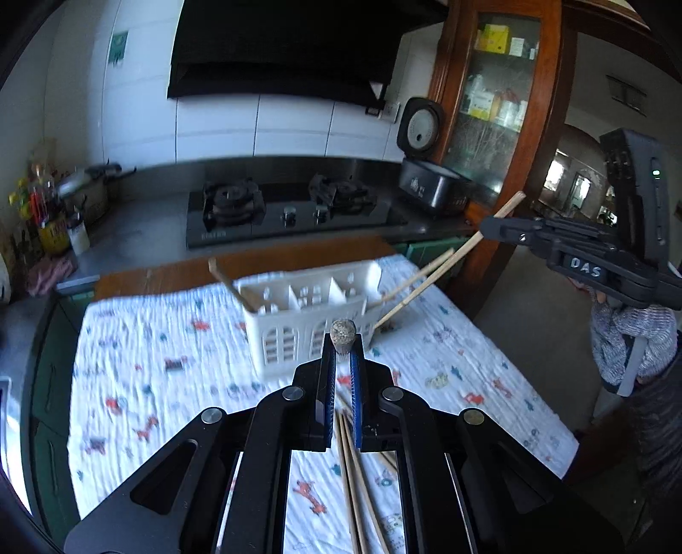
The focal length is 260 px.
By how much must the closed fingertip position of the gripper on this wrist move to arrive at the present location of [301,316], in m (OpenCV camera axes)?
(-0.047, 0.011, 0.157)

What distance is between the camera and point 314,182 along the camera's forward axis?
0.99m

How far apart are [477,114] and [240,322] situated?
128.7 cm

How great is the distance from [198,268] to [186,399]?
0.31 m

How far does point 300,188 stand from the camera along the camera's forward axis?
1025 millimetres

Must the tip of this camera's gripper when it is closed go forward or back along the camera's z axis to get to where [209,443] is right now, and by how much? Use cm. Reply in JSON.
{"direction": "back", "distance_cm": 8.0}

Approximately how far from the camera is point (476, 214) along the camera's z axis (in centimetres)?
106.5

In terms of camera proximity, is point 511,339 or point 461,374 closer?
point 461,374

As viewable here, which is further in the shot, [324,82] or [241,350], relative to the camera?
[324,82]

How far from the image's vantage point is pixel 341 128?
1.05 m

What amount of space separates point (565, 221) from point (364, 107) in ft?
3.68

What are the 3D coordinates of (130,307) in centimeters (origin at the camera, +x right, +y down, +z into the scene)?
(-41.4, 6.1, 38.2)

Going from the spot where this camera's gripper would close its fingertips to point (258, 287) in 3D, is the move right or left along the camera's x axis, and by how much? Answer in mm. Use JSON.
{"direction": "left", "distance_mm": 104}

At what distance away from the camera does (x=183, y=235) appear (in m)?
0.62

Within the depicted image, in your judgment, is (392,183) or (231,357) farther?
(392,183)

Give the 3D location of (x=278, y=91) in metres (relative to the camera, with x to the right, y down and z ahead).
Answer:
(-0.241, -0.679, 0.777)

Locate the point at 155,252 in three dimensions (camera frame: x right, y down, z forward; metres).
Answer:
(-0.478, -0.057, 0.542)

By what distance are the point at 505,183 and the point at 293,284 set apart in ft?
3.33

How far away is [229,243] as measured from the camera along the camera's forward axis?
0.64 m

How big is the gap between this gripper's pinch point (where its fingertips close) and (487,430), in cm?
8.6

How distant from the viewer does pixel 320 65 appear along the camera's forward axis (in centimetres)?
74.5

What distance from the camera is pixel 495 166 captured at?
3.198 feet

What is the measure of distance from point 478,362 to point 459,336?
6.9 cm

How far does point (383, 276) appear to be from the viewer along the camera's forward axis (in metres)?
0.60

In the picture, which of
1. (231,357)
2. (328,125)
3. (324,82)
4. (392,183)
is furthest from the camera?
(392,183)

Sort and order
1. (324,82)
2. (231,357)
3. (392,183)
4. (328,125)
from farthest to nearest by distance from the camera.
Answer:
(392,183), (328,125), (324,82), (231,357)

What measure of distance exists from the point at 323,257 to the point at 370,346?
0.27 m
